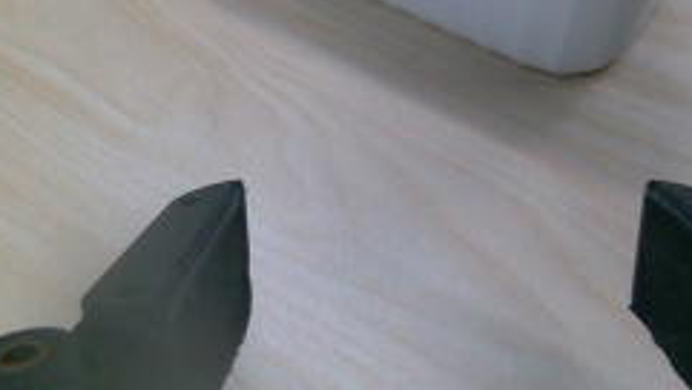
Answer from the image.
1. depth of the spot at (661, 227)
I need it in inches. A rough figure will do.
3 in
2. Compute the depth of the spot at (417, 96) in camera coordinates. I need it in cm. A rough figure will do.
18 cm
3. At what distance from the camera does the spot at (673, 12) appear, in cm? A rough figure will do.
19 cm
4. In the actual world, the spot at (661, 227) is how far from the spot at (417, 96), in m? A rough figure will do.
0.10 m
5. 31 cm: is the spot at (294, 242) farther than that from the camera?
No
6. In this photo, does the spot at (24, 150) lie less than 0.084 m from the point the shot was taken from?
No
